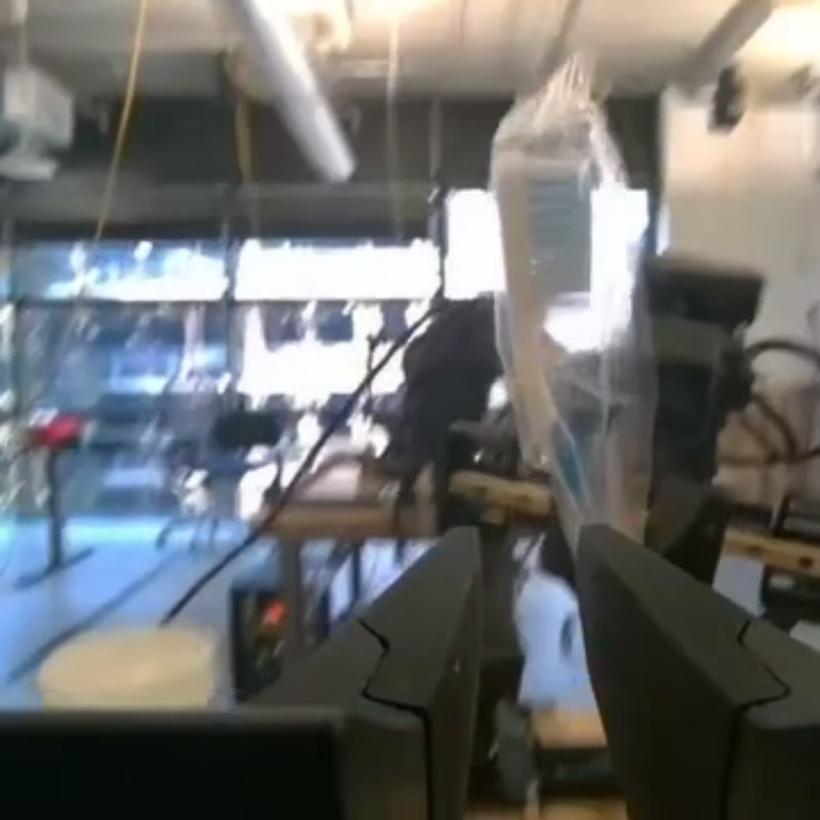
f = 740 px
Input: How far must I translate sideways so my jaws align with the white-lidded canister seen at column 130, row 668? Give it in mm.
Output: left 214 mm
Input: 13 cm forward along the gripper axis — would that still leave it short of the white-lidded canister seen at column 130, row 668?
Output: yes
